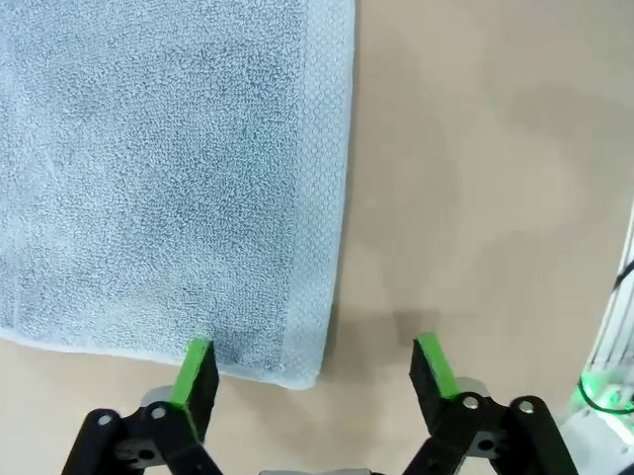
[request] With point (x=554, y=444) as zero, what's the depth of point (x=579, y=121) (inches)? No need to be exact.
[reply] Roughly 2 inches.
[request] With point (x=114, y=133) as zero, what's the depth of point (x=91, y=331) (inches)? No need to be exact.
[reply] Roughly 1 inch.
[request] Give the 3D distance separating point (x=91, y=331) and point (x=114, y=133). (in inches) No need to be exact.
[reply] Roughly 4 inches.
[request] Distance of point (x=546, y=78) relative to point (x=502, y=21) (inches)? No need to be exact.
[reply] Roughly 1 inch.
[request] Not the pixel distance, the real one: how far is point (x=579, y=121) from point (x=554, y=444) (inches)? No need to be exact.
[reply] Roughly 5 inches.
[request] How far away does point (x=546, y=78) sit from the point where this was shot (inches)? No need to be exact.
[reply] Roughly 5 inches.
